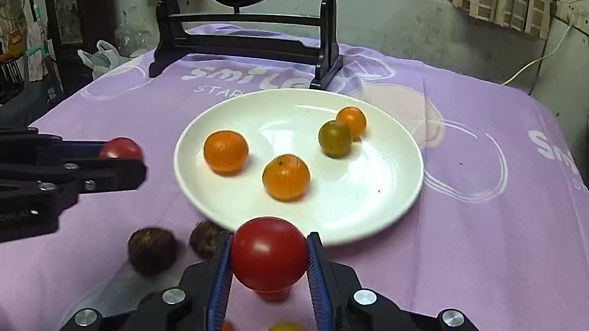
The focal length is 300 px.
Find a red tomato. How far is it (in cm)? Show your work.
Location: (269, 251)
Edge pixels: (230, 254), (308, 254)
Span in pixels = 308 - 230 = 78 px
Actual span: about 2.9 cm
Depth = focal length * actual span / span in pixels = 300 * 2.9 / 78 = 11.2 cm
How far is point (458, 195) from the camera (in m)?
0.268
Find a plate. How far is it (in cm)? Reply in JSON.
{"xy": [358, 193], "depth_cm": 28.4}
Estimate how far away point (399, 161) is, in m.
0.303
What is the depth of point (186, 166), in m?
0.290
